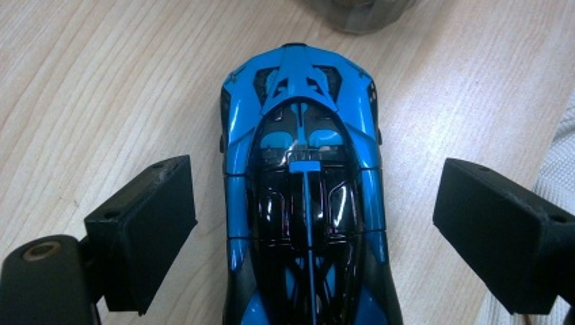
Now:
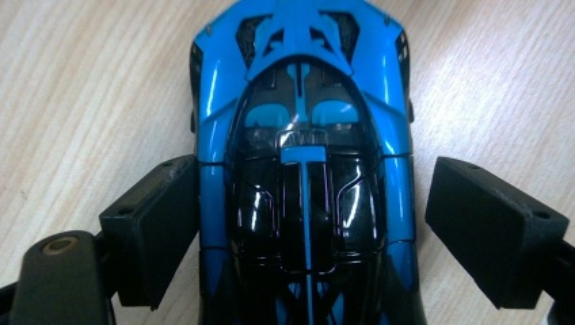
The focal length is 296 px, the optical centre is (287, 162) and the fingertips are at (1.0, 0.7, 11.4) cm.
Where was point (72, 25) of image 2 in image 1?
[120, 70]
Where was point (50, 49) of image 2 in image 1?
[102, 89]
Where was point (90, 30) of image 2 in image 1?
[134, 74]
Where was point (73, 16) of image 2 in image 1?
[121, 64]
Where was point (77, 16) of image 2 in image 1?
[124, 64]
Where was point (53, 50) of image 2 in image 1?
[104, 90]
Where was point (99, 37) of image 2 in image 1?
[141, 80]
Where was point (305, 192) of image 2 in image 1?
[306, 192]
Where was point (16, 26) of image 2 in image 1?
[75, 71]
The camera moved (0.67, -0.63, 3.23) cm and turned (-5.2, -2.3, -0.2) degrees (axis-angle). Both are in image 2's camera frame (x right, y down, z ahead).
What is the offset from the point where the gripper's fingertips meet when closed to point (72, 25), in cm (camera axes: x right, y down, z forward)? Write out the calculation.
Same point in image 1: (120, 70)
Lens distortion: small
Without the rotation = (120, 70) rotated by (5.2, 2.3, 0.2) degrees = (131, 41)
Shift in x = 131 - 72 = 59 px
Pixels from centre = 131 - 287 = -156 px
Depth = (focal length × move right - pixels from centre × move ahead) / shift = (296 × 0.67 - (-156) × 3.23) / 59 = (198.32 - (-503.88)) / 59 = 702.2 / 59 = 11.9 cm
Right of the camera ≈ -8.8 cm
Down from the camera ≈ -5.6 cm
From the fingertips = (right, down, depth) - fingertips = (-8.8, -5.6, 11.9) - (1.0, 0.7, 11.4) = (-9.8, -6.3, 0.5) cm
Between the fingers? no
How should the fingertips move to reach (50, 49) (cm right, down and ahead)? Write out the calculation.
Same point in image 1: (102, 89)
Lens distortion: small
Without the rotation = (102, 89) rotated by (5.2, 2.3, 0.2) degrees = (114, 61)
Shift in x = 114 - 50 = 64 px
Pixels from centre = 114 - 287 = -173 px
Depth = (focal length × move right - pixels from centre × move ahead) / shift = (296 × 0.67 - (-173) × 3.23) / 64 = (198.32 - (-558.79)) / 64 = 757.11 / 64 = 11.8 cm
Right of the camera ≈ -9.6 cm
Down from the camera ≈ -4.6 cm
From the fingertips = (right, down, depth) - fingertips = (-9.6, -4.6, 11.8) - (1.0, 0.7, 11.4) = (-10.6, -5.3, 0.4) cm
Between the fingers? no
